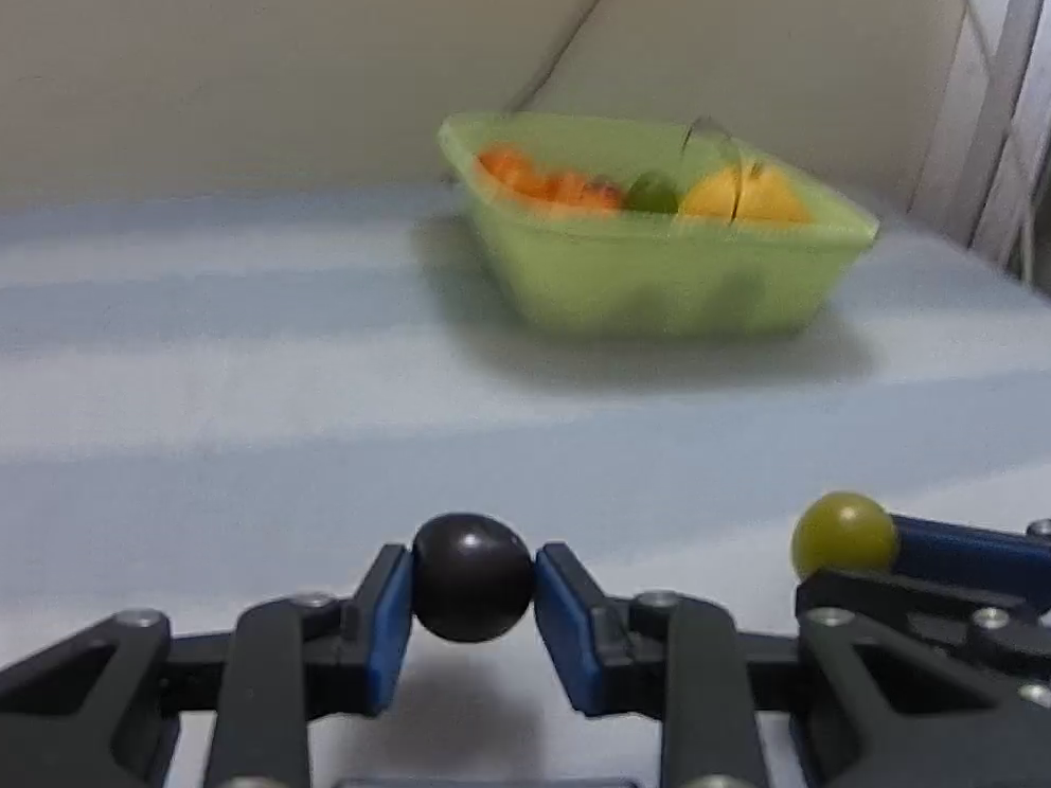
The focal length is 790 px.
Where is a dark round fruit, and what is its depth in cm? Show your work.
Position in the image: (473, 577)
Edge pixels: (473, 514), (473, 643)
Size in pixels = 643 - 514 = 129 px
Physical size ≈ 2.5 cm
Depth = focal length * physical size / size in pixels = 790 * 2.5 / 129 = 15.3 cm
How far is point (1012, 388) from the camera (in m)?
0.307
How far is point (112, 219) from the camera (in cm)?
37.7
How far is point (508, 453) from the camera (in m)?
0.237
